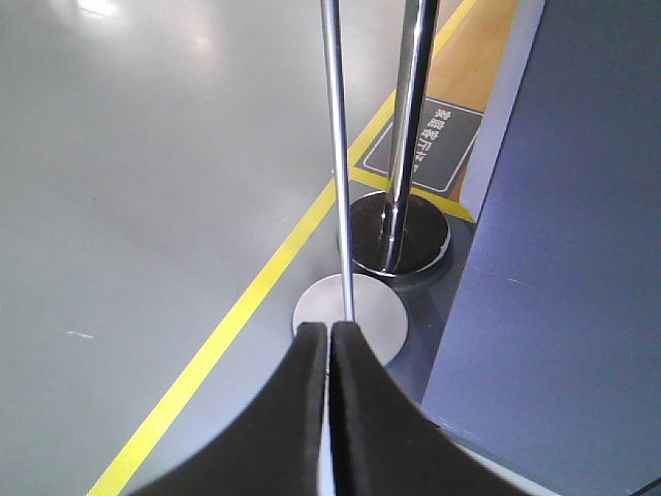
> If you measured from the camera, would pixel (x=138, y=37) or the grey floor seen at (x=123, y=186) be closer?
The grey floor seen at (x=123, y=186).
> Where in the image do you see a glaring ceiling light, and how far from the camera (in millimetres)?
Not in the image.
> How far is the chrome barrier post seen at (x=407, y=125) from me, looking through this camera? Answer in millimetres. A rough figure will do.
~975 millimeters.
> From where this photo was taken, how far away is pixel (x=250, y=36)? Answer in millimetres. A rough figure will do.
~2033 millimeters.
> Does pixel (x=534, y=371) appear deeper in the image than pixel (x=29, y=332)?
No.
